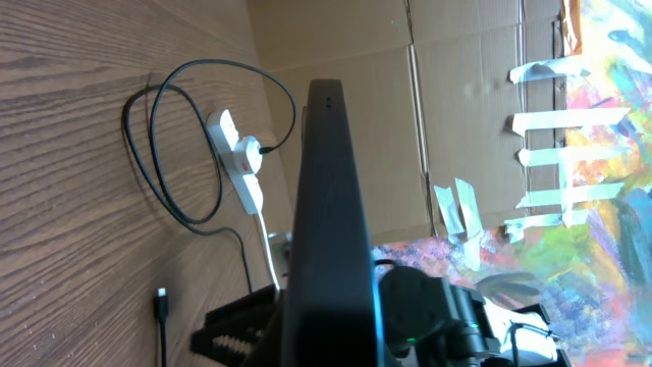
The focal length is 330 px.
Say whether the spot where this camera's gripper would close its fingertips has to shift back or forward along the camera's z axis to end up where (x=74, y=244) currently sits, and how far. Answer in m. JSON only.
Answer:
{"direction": "forward", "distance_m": 0.153}

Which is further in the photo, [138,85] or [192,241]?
[192,241]

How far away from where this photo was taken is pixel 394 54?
0.95 metres

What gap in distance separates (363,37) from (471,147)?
46.3 cm

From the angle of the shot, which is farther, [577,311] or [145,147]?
[577,311]

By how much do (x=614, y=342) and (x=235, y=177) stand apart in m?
1.45

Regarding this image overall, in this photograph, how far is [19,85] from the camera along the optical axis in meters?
0.23

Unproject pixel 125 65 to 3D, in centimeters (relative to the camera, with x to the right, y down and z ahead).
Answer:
(-21.2, -12.5, 34.6)

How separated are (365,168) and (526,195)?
523 millimetres

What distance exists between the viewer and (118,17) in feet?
1.14

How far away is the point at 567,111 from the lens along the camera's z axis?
97.3cm

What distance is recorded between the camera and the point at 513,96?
96.7 cm

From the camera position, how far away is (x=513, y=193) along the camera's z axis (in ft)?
3.44

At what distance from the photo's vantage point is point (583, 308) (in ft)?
3.78

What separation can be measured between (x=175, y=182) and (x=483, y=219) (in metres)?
0.98

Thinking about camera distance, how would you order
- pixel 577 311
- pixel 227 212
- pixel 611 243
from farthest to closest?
pixel 577 311 > pixel 611 243 > pixel 227 212

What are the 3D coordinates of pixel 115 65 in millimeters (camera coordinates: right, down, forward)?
(-213, -119, 330)

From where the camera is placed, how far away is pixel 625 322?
45.49 inches

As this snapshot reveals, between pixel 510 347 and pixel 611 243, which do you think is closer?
pixel 510 347

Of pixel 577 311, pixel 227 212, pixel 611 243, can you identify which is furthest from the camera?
pixel 577 311

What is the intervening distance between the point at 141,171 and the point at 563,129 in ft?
3.69

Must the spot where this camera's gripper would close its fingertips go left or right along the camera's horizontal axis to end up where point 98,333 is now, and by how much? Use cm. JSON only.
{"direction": "left", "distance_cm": 17.7}

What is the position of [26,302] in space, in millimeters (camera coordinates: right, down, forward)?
(-189, 75, 207)

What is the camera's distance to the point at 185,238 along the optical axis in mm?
407

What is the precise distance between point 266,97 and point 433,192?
23.48 inches

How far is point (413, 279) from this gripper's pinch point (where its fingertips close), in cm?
20.3

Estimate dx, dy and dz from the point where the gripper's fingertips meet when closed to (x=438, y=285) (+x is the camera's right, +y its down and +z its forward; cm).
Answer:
(9.5, 5.3, 18.4)
